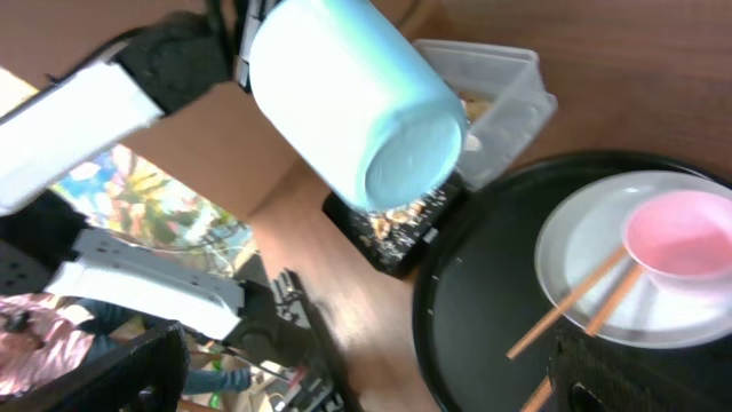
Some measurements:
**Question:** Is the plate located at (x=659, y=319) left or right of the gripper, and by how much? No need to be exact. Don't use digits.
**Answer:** right twenty-seven centimetres

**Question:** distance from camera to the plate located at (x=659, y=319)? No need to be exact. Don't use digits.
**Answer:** thirty-three centimetres

